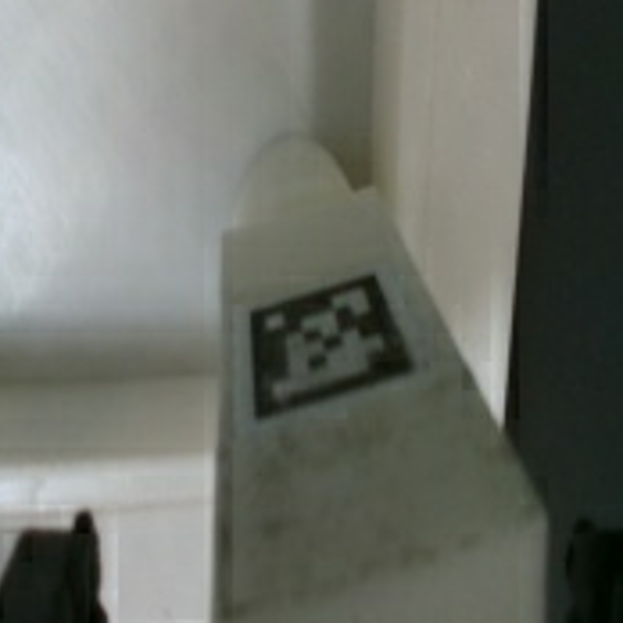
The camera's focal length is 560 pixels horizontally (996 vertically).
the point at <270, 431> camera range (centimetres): 6.7
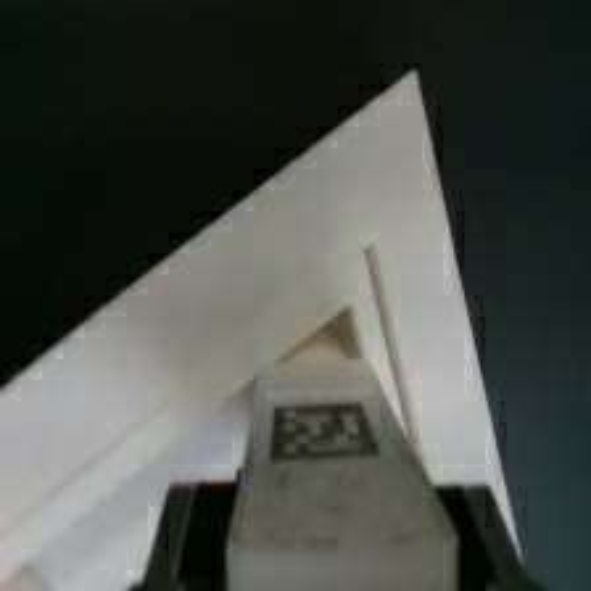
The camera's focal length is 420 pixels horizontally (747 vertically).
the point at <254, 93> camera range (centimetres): 13.9
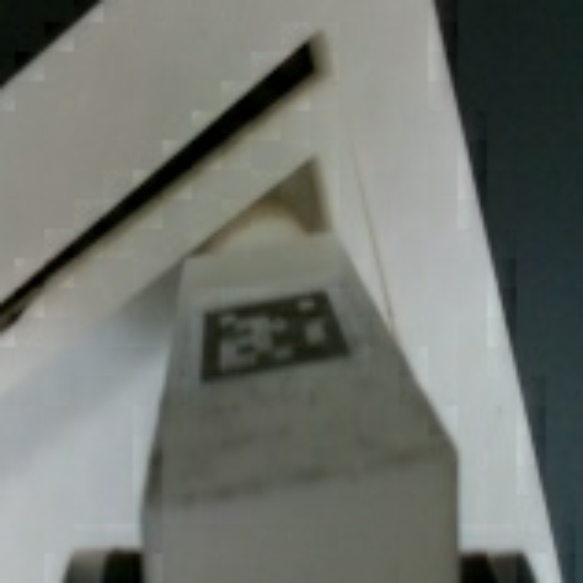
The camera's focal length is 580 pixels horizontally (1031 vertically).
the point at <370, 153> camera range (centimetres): 11.5
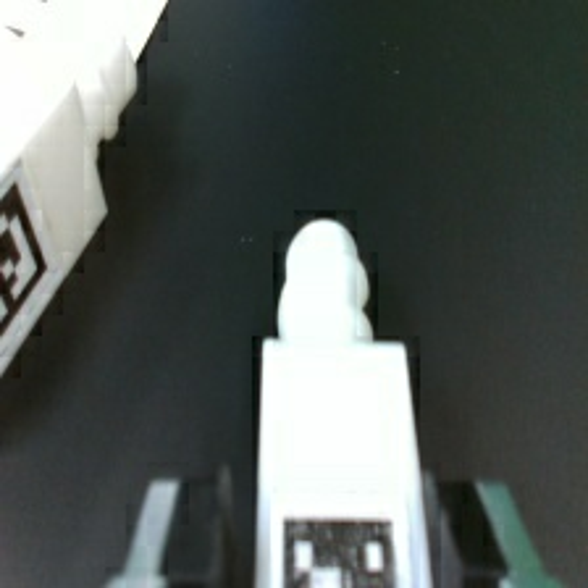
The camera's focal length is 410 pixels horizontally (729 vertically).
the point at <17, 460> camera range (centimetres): 10.5
